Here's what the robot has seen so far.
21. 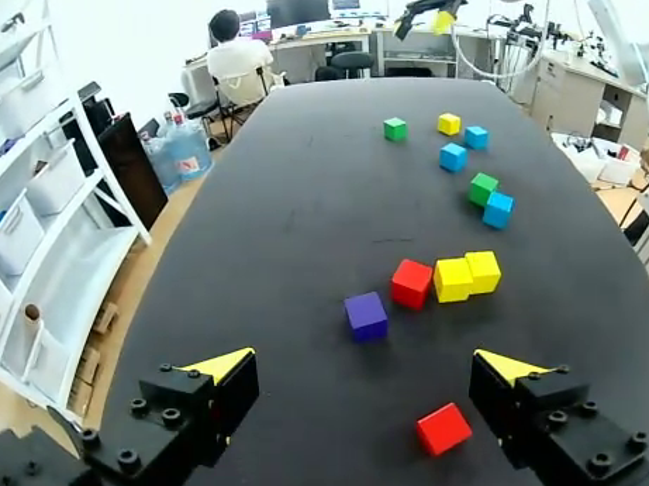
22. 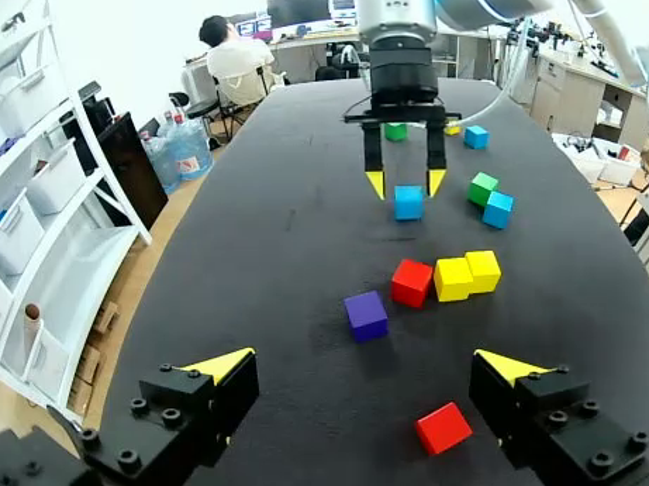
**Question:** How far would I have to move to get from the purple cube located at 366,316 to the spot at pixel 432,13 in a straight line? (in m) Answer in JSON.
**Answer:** {"estimate_m": 0.335}

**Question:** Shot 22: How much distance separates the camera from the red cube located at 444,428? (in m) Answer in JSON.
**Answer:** {"estimate_m": 0.165}

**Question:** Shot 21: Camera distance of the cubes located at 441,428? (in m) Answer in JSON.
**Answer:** {"estimate_m": 0.166}

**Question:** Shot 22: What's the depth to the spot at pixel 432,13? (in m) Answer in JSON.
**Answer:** {"estimate_m": 0.247}

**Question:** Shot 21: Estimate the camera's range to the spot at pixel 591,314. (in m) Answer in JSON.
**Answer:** {"estimate_m": 0.214}

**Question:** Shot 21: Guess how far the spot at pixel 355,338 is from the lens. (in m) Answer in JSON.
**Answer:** {"estimate_m": 0.252}

